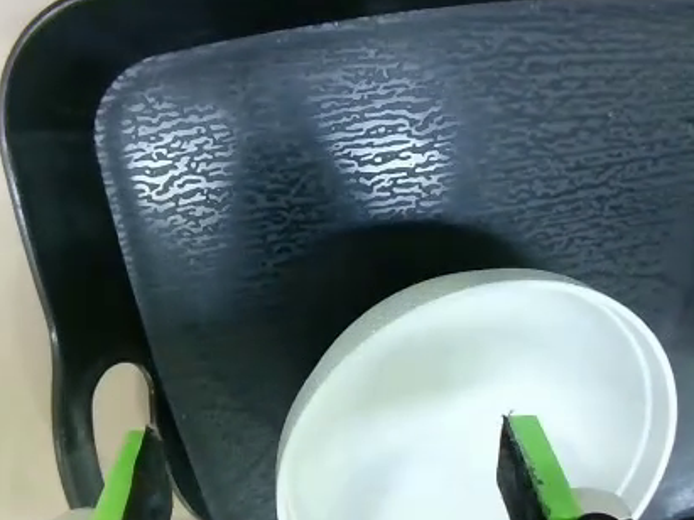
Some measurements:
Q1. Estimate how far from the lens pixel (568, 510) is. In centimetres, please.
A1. Roughly 10.2 cm.

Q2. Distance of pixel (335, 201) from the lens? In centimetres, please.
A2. Roughly 17.9 cm.

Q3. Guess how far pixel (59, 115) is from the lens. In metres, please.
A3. Roughly 0.148 m.

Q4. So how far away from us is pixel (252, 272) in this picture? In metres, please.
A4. Roughly 0.181 m.

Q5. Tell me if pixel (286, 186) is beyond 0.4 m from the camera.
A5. No.

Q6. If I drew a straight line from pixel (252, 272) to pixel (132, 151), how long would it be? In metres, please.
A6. Roughly 0.050 m.

